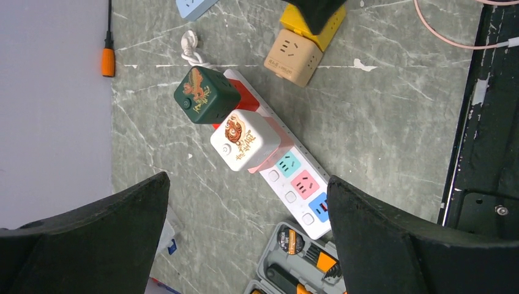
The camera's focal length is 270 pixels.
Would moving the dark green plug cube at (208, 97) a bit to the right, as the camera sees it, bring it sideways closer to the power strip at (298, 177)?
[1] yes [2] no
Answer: [1]
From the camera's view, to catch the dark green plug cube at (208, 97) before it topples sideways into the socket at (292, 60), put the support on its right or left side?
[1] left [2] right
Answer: [2]
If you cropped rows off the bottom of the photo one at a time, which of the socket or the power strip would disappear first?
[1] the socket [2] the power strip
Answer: [2]
